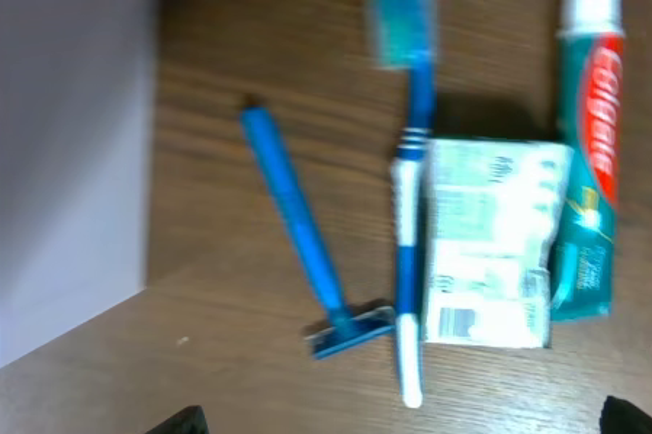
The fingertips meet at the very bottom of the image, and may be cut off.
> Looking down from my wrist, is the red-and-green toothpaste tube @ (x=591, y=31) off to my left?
no
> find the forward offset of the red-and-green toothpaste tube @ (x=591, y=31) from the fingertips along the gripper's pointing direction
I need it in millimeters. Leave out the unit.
134
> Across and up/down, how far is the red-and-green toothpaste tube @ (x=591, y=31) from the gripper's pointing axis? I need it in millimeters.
80 to the right, 77 up
